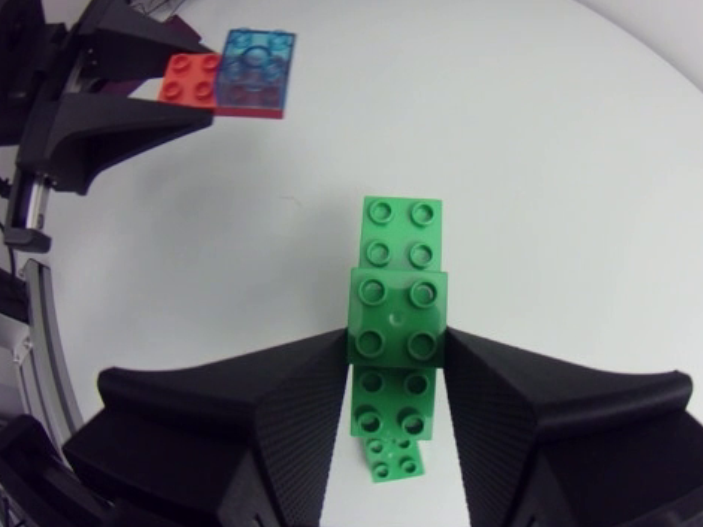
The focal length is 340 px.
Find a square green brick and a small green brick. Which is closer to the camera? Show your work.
Square green brick: pixel (399, 296), depth ≈ 10.7 cm
Small green brick: pixel (402, 227), depth ≈ 13.1 cm
Depths: 10.7 < 13.1
Answer: square green brick
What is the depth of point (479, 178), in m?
0.26
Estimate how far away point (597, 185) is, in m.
0.26
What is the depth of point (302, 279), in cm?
23.5
